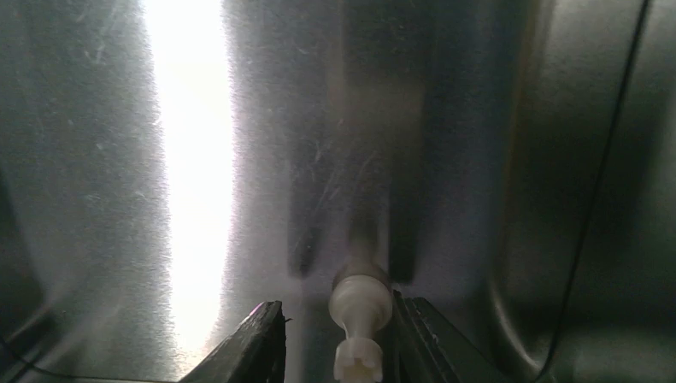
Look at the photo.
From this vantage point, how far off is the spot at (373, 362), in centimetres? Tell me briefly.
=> 7.8cm.
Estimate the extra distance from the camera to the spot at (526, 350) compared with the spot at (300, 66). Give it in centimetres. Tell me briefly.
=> Depth difference is 2.5cm.
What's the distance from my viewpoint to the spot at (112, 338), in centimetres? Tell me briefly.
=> About 12.0cm from the camera.
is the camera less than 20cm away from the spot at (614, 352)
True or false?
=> True.
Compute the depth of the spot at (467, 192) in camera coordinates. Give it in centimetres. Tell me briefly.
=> It's roughly 9.4cm from the lens.
